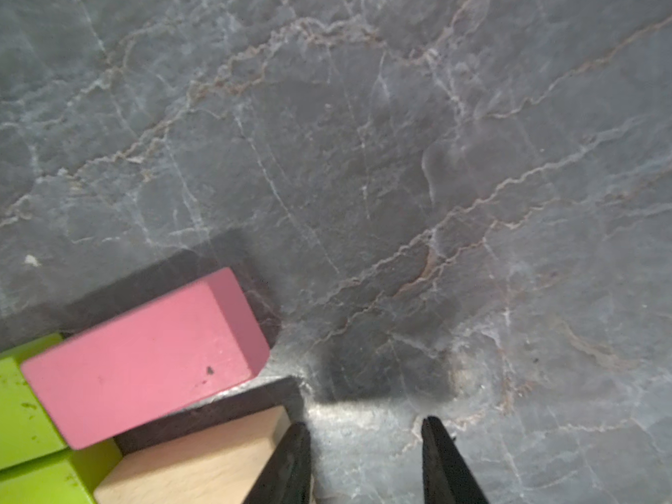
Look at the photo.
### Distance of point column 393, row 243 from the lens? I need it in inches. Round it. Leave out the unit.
4

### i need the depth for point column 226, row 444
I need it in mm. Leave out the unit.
103

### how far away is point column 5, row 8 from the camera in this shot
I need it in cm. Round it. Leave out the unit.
10

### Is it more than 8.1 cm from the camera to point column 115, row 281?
yep

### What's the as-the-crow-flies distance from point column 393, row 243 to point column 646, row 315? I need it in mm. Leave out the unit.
79

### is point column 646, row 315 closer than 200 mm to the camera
yep

